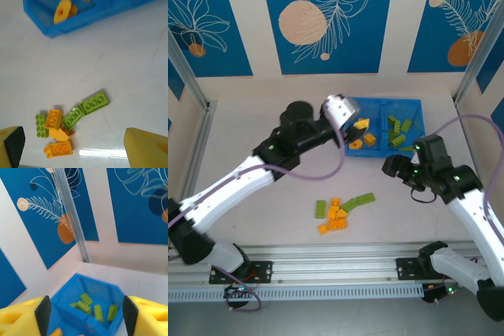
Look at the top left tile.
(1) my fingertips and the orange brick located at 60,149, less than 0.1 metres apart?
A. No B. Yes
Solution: A
